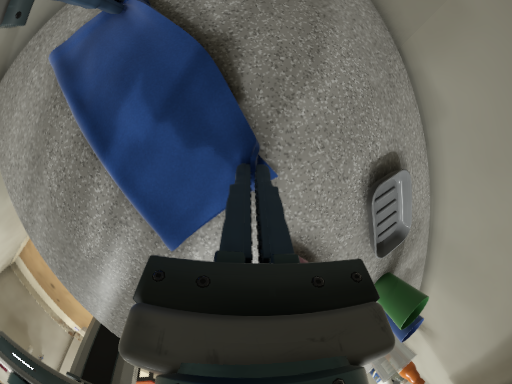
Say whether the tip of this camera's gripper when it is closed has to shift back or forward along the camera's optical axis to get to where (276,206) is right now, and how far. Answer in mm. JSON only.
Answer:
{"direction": "back", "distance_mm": 57}

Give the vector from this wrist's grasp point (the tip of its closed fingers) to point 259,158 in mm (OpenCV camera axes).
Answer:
(6, -14, 8)

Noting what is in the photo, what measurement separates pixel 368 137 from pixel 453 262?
0.369 metres

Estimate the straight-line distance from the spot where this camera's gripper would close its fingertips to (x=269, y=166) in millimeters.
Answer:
21

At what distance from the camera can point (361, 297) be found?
0.050 meters

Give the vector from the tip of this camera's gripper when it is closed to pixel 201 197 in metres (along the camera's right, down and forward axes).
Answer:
(-0.046, 0.021, 0.001)

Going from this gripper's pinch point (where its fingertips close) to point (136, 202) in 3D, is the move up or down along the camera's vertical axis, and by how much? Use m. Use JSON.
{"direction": "down", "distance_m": 0.026}

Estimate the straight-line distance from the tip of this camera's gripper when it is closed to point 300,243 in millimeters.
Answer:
106

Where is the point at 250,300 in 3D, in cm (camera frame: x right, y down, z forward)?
(-0.2, 3.2, 5.0)

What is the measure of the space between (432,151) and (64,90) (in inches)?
20.06

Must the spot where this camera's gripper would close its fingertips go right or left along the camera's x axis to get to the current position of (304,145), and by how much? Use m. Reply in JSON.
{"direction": "right", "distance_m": 0.052}

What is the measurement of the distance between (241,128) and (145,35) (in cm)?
13.5

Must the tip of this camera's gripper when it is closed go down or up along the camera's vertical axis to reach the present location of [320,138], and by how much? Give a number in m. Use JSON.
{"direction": "up", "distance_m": 0.040}

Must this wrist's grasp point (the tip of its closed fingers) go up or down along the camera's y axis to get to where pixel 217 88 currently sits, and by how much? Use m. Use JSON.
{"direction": "up", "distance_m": 0.070}

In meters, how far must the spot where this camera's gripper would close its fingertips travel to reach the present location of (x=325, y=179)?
0.087

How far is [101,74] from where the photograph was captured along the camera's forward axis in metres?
0.116

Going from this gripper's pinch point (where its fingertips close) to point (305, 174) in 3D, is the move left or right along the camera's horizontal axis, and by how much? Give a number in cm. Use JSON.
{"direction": "right", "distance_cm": 5.4}

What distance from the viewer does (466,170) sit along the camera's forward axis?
0.171 meters

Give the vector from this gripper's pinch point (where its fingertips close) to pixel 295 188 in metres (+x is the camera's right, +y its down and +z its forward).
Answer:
(0.044, 0.013, 0.029)

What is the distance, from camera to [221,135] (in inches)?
6.24
